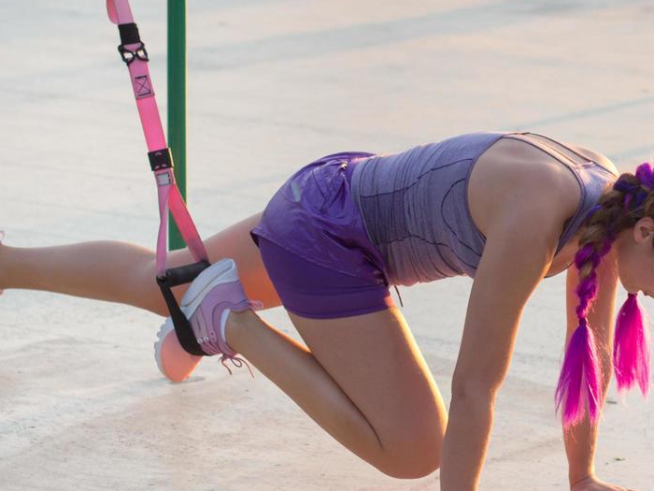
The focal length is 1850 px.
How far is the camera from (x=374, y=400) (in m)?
4.08

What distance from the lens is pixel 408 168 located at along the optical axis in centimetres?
399

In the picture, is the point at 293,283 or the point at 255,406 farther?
the point at 255,406

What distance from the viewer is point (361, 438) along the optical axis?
4078mm

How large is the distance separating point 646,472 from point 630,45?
6.43m

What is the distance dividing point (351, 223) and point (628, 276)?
0.66 meters

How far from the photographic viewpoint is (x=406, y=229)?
3991 mm

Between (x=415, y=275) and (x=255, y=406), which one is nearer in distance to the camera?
(x=415, y=275)

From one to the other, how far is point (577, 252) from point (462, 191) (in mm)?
281

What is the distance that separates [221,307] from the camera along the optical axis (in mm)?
4198

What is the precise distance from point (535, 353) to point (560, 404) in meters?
1.48

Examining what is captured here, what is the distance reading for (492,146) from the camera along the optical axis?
3.85m

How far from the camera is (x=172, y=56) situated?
17.1ft

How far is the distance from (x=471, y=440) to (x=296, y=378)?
20.6 inches

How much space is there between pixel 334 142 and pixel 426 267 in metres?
3.95

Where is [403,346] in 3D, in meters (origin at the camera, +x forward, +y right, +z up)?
(4.10, 0.17, -0.22)

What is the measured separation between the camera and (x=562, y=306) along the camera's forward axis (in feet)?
19.1

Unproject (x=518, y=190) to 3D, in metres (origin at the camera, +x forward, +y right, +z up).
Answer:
(3.68, 0.38, 0.11)

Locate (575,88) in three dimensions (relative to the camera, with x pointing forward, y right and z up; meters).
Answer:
(9.28, 1.25, 0.79)

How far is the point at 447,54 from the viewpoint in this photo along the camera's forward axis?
10.2m

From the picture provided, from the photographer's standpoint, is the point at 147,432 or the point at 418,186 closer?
the point at 418,186
